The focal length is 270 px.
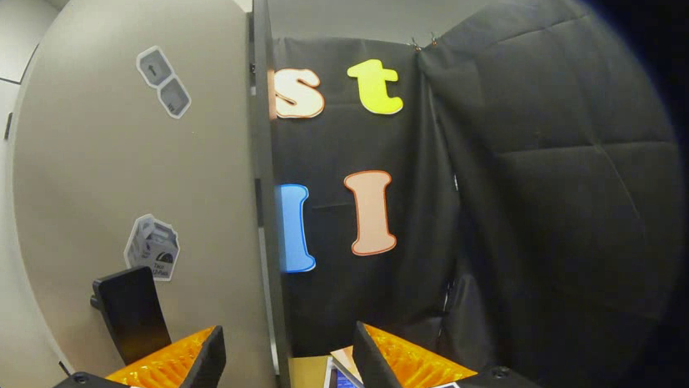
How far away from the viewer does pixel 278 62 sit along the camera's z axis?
85.1 centimetres

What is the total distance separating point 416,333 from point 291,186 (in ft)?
2.552

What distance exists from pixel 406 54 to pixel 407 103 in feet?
0.965

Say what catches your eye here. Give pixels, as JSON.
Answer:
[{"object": "dark handle", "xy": [131, 312]}]

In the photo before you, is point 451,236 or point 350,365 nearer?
point 350,365

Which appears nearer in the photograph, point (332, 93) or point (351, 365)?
point (351, 365)

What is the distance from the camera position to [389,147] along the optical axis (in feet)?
3.025

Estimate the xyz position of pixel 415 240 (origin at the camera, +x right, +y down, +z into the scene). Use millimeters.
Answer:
(259, 182, 919)

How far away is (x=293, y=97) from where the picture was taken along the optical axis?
32.70 inches

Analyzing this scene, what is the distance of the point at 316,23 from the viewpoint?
0.945 metres

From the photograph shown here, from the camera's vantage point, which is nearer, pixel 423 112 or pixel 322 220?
pixel 322 220

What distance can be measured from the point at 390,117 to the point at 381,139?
11.3cm

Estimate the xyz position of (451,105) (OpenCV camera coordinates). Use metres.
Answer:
(0.399, -0.358, 0.854)

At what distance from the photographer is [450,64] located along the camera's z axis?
812mm

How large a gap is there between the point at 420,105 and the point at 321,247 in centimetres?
72.3

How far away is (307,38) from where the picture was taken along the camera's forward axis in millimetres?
906

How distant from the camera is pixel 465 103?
781 mm

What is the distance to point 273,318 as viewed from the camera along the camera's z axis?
274 mm
